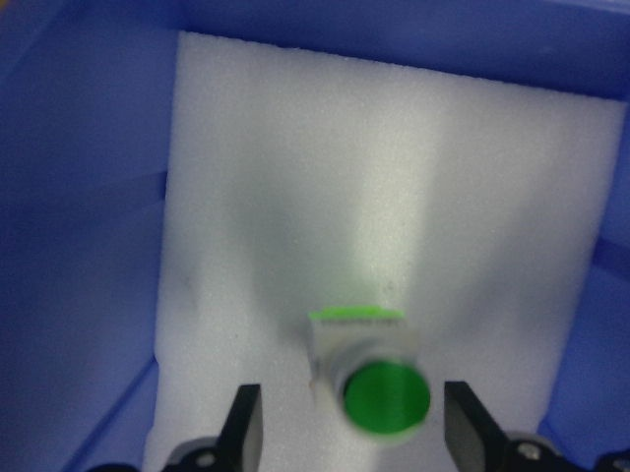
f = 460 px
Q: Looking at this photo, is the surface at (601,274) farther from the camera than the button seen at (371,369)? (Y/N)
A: Y
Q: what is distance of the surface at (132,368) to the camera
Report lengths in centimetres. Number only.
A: 19.5
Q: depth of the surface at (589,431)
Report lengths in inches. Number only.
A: 7.7
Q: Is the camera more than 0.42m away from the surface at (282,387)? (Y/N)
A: N
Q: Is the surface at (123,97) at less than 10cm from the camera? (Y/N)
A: N
